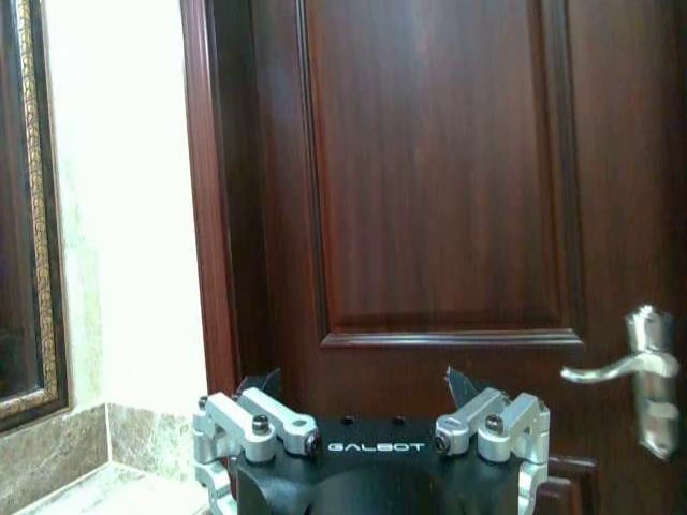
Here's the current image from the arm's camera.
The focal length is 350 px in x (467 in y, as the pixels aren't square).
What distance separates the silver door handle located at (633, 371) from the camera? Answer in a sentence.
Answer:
The camera sees the silver door handle located at (633, 371) at a depth of 0.458 m.
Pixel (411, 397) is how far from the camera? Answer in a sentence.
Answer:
The distance between the lens and pixel (411, 397) is 0.609 m.
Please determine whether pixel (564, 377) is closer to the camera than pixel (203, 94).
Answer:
yes
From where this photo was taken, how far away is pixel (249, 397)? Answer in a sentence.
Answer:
Measured from the camera, pixel (249, 397) is 0.147 m away.
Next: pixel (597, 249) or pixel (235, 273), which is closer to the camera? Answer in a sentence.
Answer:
Pixel (597, 249) and pixel (235, 273) differ in depth, and the closer of them is pixel (597, 249).
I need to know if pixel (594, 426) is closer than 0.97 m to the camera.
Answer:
yes
